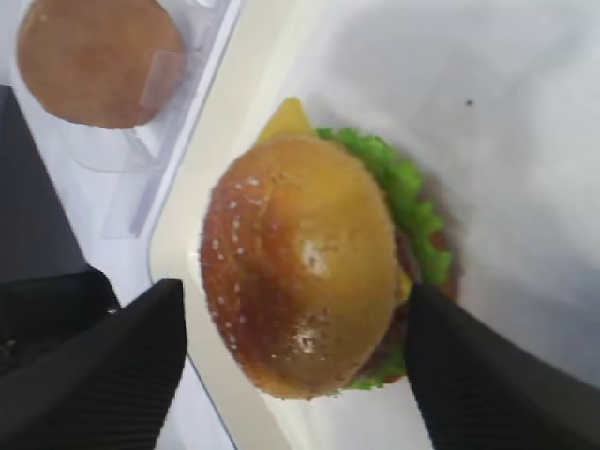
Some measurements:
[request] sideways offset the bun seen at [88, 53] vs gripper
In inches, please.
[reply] left: 4.9 inches
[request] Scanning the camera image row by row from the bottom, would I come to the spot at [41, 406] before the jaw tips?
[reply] yes
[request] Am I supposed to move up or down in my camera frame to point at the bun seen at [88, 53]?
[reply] up
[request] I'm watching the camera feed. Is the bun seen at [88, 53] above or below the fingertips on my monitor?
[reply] above
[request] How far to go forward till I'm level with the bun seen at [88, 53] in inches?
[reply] approximately 7.3 inches
